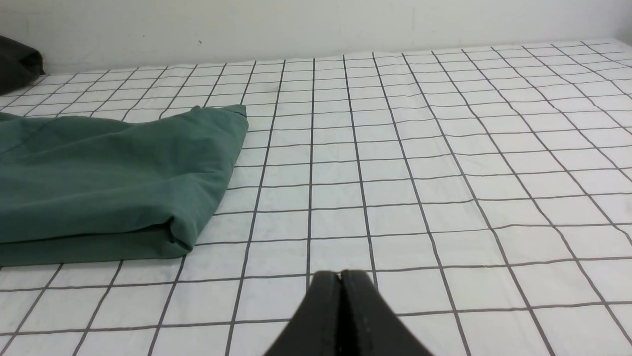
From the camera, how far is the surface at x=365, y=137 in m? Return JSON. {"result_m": 0.496}
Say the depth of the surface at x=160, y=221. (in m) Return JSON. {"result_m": 0.331}
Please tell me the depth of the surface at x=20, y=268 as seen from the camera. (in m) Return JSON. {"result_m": 0.355}
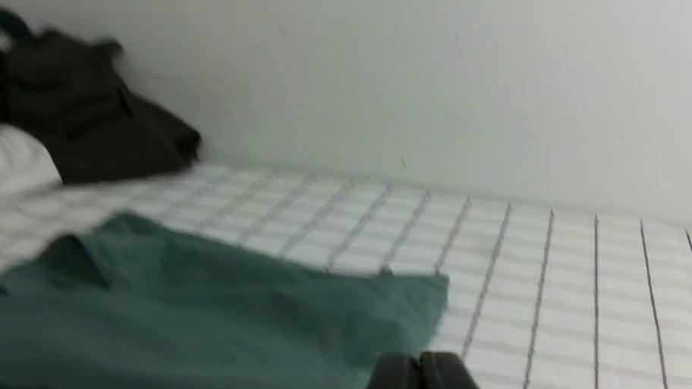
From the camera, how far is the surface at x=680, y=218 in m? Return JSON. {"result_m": 0.713}
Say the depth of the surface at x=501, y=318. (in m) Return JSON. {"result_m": 0.556}
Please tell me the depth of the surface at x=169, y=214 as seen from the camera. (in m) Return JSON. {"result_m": 0.729}
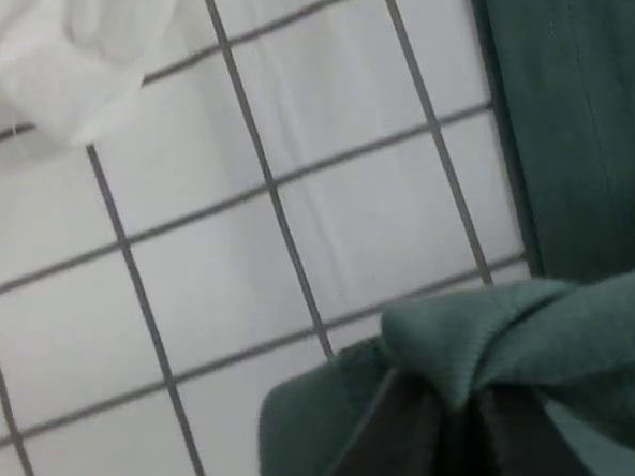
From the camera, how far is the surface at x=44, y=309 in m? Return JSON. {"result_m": 0.285}
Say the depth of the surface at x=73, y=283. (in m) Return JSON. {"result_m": 0.283}
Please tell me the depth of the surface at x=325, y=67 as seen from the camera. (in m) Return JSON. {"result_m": 0.261}
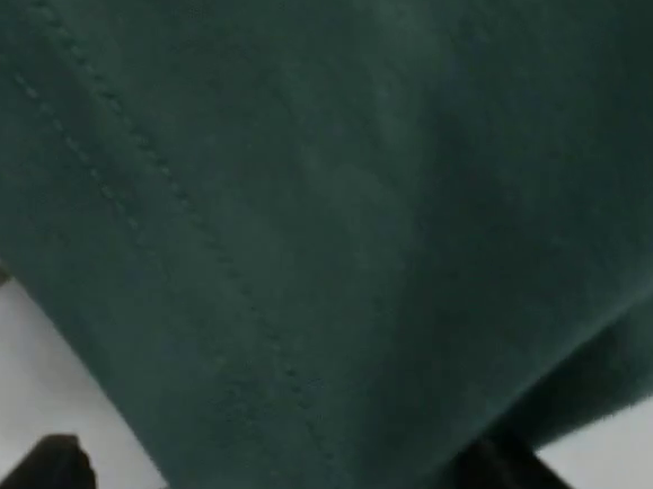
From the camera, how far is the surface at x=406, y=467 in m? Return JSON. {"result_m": 0.124}
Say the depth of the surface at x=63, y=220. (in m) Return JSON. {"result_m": 0.110}
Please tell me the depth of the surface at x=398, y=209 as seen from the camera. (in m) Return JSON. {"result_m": 0.111}
